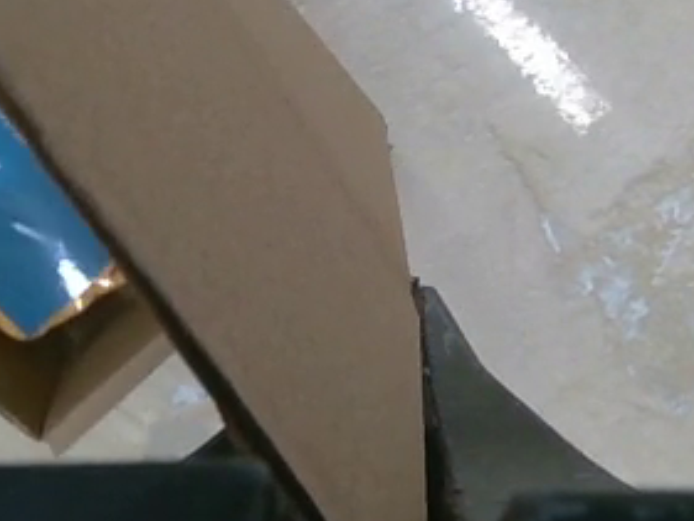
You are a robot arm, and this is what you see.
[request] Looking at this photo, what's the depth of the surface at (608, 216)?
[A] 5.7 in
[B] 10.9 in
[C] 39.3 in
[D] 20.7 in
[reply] [B]
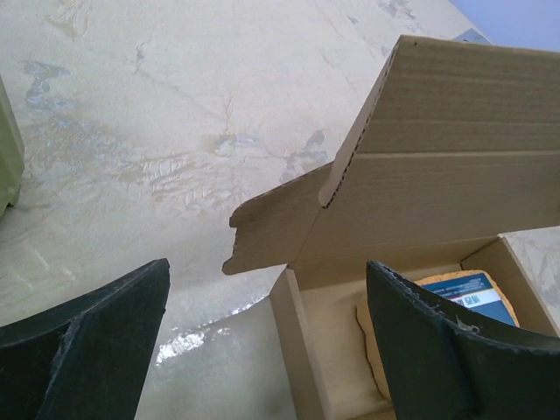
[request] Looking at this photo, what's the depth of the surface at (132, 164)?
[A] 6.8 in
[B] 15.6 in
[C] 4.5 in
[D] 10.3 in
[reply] [D]
